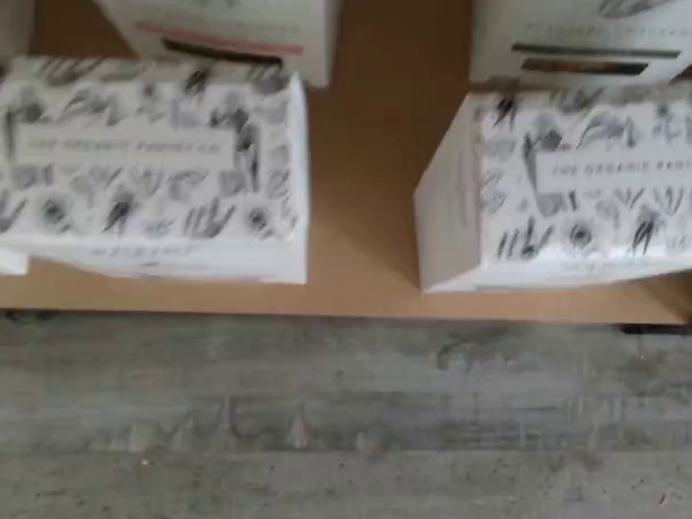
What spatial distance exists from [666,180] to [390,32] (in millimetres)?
250

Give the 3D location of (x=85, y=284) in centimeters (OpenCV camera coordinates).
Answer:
(-15.9, 1.6, 41.9)

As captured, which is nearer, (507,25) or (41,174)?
(41,174)

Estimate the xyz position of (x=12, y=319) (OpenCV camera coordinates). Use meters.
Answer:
(-0.234, 0.042, 0.483)

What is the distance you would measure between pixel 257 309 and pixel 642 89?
256mm

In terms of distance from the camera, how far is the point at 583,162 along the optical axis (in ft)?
0.800

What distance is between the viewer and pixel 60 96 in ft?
0.801

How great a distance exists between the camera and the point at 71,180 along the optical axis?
24.1 cm

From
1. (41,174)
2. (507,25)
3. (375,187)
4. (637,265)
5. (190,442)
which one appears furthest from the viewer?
(190,442)

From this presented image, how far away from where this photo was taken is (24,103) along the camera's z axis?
244mm

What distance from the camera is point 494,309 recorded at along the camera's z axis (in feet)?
1.396

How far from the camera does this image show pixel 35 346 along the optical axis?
18.94 inches

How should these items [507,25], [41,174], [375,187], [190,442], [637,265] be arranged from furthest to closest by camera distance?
[190,442], [375,187], [507,25], [637,265], [41,174]

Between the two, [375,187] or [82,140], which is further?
[375,187]

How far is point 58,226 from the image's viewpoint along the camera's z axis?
0.792ft

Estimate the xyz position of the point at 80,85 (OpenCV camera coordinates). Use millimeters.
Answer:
(-94, -61, 245)

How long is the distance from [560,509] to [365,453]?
0.143m

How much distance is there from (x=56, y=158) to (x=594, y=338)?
39.2 centimetres

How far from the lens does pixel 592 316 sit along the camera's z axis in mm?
425

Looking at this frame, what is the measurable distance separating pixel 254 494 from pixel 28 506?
0.153 metres

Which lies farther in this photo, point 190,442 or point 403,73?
point 190,442

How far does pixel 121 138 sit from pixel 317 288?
20.1 centimetres

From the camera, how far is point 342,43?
44.4 centimetres
